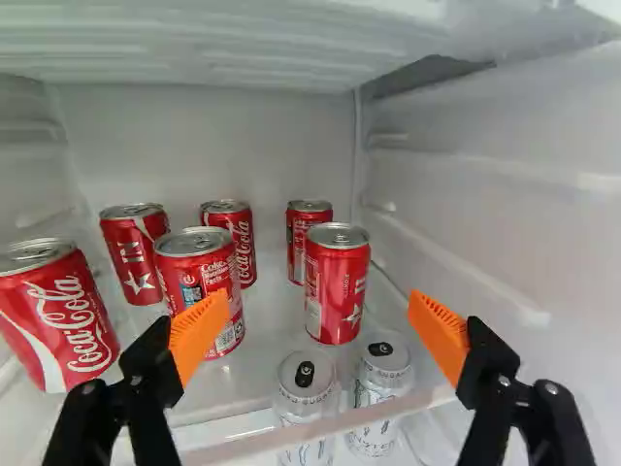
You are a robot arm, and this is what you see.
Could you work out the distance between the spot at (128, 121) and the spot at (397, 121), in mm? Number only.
321

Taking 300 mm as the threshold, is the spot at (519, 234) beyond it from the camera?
no

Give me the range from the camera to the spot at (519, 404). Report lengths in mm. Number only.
97

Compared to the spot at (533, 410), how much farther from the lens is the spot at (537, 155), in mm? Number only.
44

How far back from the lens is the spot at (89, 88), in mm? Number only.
249

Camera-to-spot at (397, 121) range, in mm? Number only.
272

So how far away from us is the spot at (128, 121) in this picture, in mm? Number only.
271

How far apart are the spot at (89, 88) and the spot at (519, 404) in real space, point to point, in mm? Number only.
450

